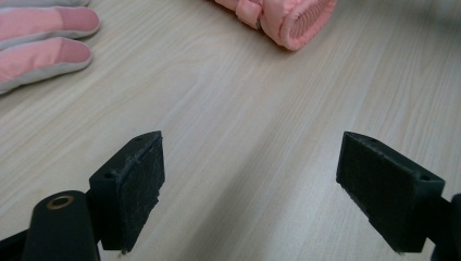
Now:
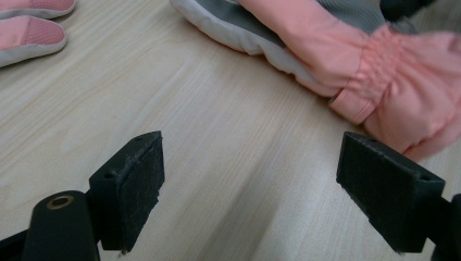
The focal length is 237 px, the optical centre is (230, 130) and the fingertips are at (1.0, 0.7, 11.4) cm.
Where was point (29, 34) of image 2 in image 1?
[61, 54]
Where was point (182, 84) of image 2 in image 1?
[195, 101]
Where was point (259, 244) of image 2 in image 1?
[262, 249]
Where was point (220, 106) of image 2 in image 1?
[229, 121]
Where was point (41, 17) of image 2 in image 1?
[71, 38]
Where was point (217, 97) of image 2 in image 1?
[227, 114]
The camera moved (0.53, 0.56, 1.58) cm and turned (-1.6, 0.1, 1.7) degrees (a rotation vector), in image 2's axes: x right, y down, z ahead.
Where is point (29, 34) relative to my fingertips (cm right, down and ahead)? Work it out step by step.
In image 1: (61, 54)
Lens distortion: small
Without the rotation = (61, 54) rotated by (1.6, -0.1, -1.7) degrees = (57, 52)
Disparity in x = 57 − 29 = 28 px
Pixels from centre = 57 − 230 = -173 px
Depth = (focal length × move right − pixels from centre × move ahead) ÷ disparity = (237 × 0.53 − (-173) × 1.58) ÷ 28 = (125.61 − (-273.34)) ÷ 28 = 398.95 ÷ 28 = 14.2 cm
Right of the camera ≈ -12.2 cm
Down from the camera ≈ -5.8 cm
Offset = (right, down, depth) − fingertips = (-12.2, -5.8, 14.2) − (1.0, 0.7, 11.4) = (-13.2, -6.5, 2.8) cm
Would the fingertips close on that exact spot? no
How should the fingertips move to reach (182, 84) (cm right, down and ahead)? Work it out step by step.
In image 1: (195, 101)
Lens distortion: small
Without the rotation = (195, 101) rotated by (1.6, -0.1, -1.7) degrees = (193, 95)
Disparity in x = 193 − 182 = 11 px
Pixels from centre = 193 − 230 = -37 px
Depth = (focal length × move right − pixels from centre × move ahead) ÷ disparity = (237 × 0.53 − (-37) × 1.58) ÷ 11 = (125.61 − (-58.46)) ÷ 11 = 184.07 ÷ 11 = 16.7 cm
Right of the camera = (x − centre x) × depth ÷ focal length = (182 − 230) × 16.7 ÷ 237 = -3.4 cm
Down from the camera = (y − centre y) × depth ÷ focal length = (84 − 130) × 16.7 ÷ 237 = -3.2 cm
Offset = (right, down, depth) − fingertips = (-3.4, -3.2, 16.7) − (1.0, 0.7, 11.4) = (-4.4, -3.9, 5.3) cm
Would the fingertips close on that exact spot? no
